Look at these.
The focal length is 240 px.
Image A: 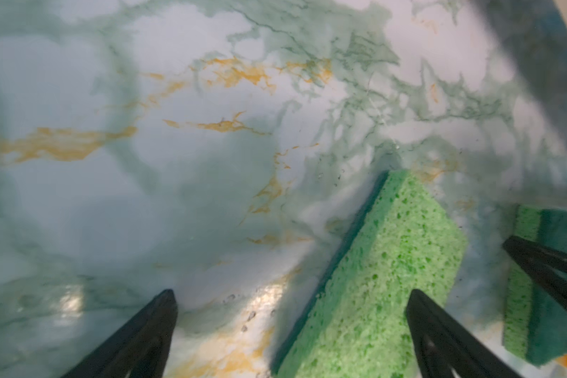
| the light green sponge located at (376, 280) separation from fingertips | 0.050 metres |
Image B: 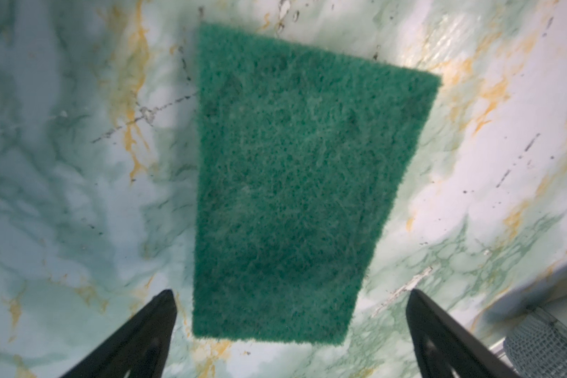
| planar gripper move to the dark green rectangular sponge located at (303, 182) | 0.006 metres right / 0.046 metres up |
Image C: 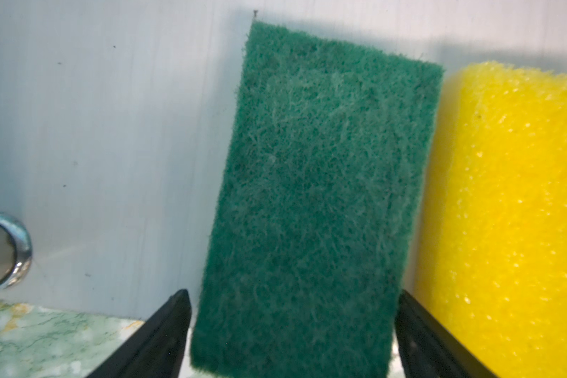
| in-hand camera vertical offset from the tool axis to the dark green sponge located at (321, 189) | 0.044 metres up |
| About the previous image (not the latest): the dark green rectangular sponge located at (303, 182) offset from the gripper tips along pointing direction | 0.010 metres |
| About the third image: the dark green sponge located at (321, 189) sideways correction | 0.012 metres right |
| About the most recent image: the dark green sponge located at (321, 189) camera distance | 0.082 metres |
